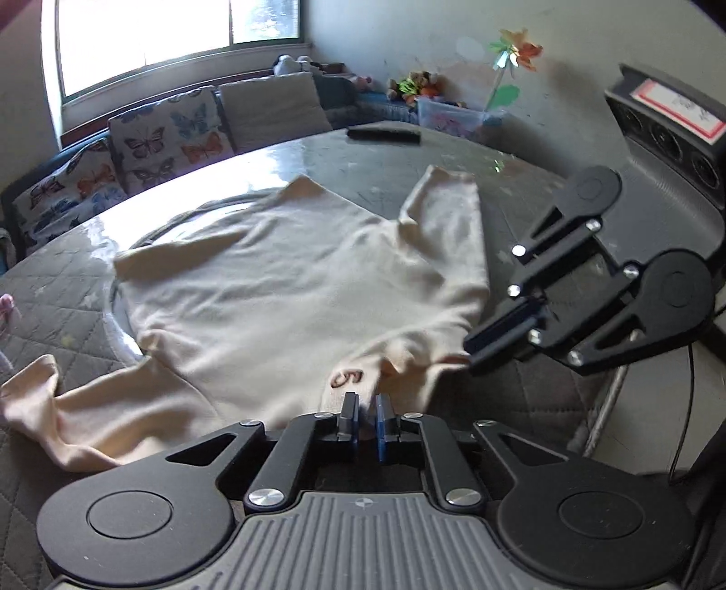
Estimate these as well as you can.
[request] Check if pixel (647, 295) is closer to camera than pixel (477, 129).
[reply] Yes.
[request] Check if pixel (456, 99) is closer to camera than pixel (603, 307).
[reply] No.
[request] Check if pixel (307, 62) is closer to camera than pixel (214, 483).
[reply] No.
